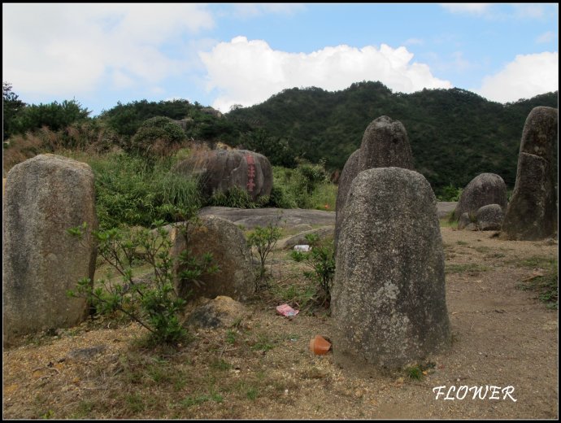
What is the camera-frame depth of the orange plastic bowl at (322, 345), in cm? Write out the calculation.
Opposite edges: (309, 344), (331, 344)
Real span across the view: about 15.8 cm
Span in the image = 331 - 309 = 22 px
Focal length: about 500 px
Distance from the camera = focal length * real span / span in the image = 500 * 15.8 / 22 = 359.1 cm
